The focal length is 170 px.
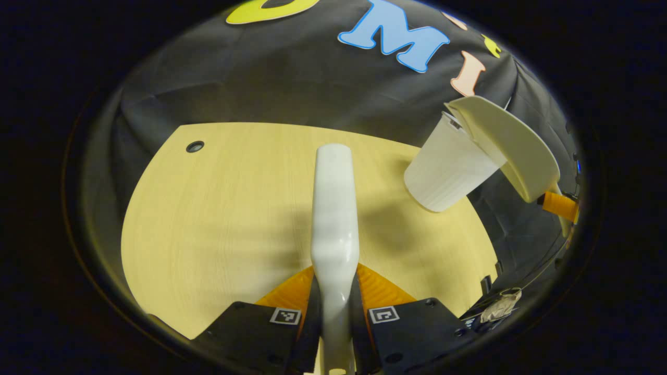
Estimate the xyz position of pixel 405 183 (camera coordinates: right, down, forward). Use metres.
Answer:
(0.193, -0.022, 0.416)

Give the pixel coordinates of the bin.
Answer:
(447,169)

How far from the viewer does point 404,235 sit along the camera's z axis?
0.304 m

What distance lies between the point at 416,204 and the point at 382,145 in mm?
285

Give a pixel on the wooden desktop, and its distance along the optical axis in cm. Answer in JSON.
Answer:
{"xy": [219, 208], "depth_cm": 24.5}

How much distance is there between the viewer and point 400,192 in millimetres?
391

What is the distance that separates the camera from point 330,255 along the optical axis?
10.2 cm

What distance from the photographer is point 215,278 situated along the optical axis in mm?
165

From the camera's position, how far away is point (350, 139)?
0.509m

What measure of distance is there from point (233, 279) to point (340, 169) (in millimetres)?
225

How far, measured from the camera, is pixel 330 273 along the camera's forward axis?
0.327ft

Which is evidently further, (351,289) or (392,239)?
(392,239)

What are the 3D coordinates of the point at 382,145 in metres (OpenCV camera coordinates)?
(0.174, -0.178, 0.549)

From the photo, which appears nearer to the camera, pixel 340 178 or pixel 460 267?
pixel 340 178

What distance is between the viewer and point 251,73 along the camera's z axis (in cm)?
29.4

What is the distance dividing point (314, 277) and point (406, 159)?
0.533 m

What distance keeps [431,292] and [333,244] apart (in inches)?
11.30

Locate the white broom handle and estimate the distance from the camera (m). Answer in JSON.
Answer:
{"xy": [333, 208], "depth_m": 0.120}

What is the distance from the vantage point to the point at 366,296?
8.9 centimetres

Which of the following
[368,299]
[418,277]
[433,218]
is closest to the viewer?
[368,299]
